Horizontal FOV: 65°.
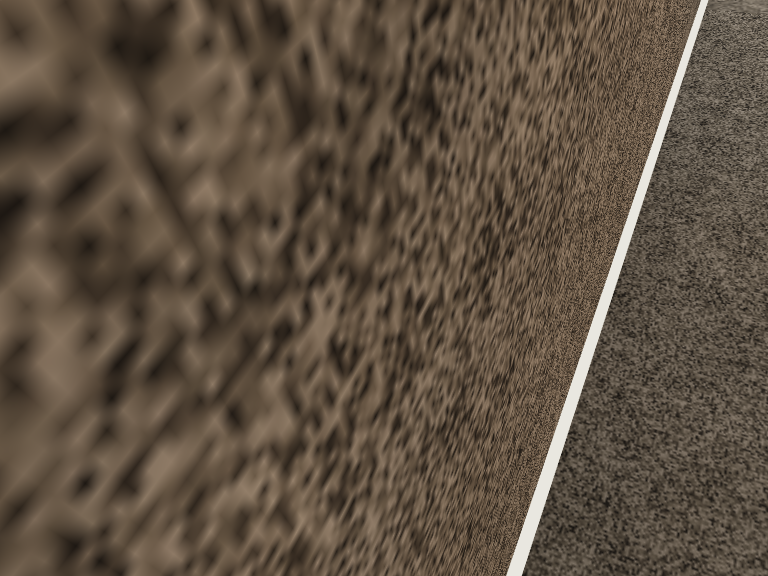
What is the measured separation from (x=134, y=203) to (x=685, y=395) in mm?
1232

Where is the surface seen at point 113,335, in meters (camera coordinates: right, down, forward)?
(-0.050, 0.009, 0.113)

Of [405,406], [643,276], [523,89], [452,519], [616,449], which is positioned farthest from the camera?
[643,276]

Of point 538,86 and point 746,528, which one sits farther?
point 746,528

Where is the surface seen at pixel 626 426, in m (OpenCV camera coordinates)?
(0.451, 0.258, 1.130)

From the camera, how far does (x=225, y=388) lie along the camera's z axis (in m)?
0.150

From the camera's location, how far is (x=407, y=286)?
0.245 m

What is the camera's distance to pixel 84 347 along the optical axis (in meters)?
0.108

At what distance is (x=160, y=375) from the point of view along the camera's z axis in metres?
0.128

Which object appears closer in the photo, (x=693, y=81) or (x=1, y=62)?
(x=1, y=62)

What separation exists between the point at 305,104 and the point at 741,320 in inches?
52.38

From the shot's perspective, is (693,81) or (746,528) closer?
(746,528)

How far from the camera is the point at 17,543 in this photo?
4.17 inches

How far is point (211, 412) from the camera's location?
0.147 metres

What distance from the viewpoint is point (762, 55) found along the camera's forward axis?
1830 millimetres

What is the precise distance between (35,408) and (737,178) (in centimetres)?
171.4

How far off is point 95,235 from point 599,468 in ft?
3.688

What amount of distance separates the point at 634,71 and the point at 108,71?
0.815 m

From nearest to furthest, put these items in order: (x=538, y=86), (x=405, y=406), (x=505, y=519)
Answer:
(x=405, y=406) → (x=538, y=86) → (x=505, y=519)

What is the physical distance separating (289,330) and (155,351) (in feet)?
0.165

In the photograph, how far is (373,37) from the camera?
171 millimetres

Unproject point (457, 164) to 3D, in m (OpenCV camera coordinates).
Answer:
(0.032, -0.053, 0.262)

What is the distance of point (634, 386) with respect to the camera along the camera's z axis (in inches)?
46.50
